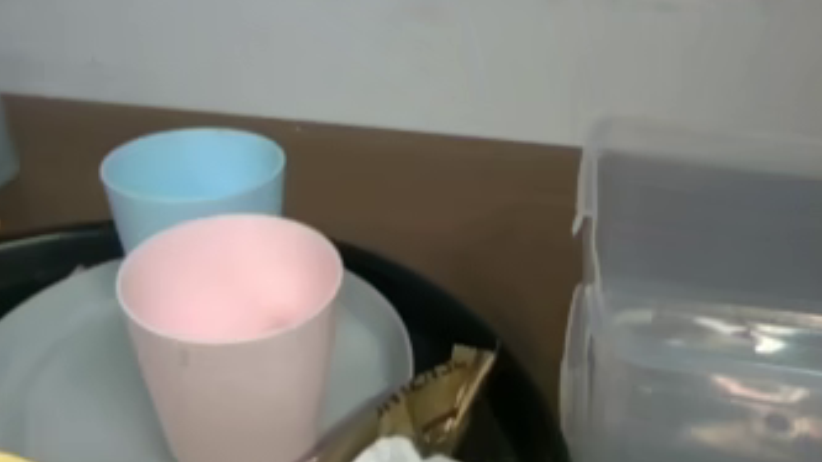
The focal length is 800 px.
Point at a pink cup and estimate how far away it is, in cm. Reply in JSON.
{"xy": [233, 280], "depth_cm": 31.1}
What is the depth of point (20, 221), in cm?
48.5
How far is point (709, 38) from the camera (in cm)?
58.1
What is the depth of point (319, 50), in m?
0.62
